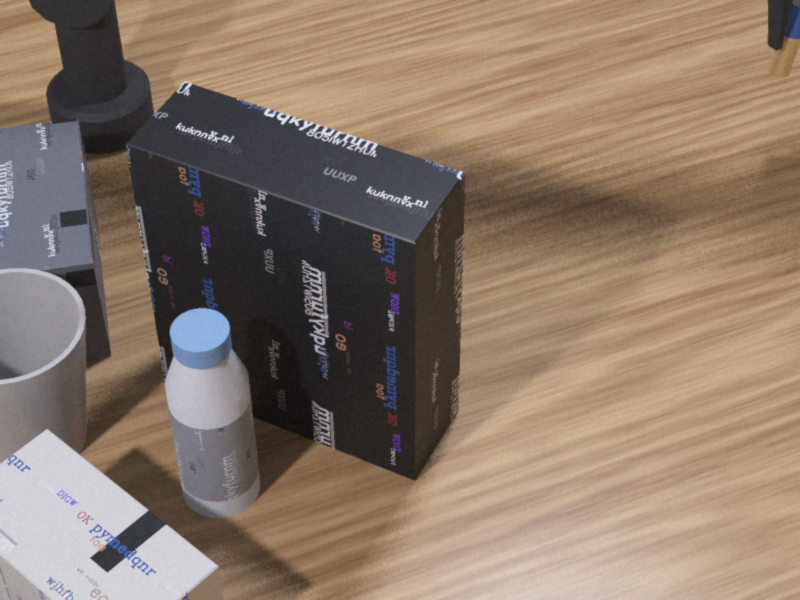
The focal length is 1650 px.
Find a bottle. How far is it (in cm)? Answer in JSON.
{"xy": [211, 416], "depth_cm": 84.9}
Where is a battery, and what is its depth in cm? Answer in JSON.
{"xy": [788, 46], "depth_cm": 105.0}
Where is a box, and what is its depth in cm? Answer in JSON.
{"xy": [53, 215], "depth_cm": 96.5}
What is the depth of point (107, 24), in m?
1.069
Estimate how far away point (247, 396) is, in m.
0.863
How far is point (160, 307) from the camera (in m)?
0.929
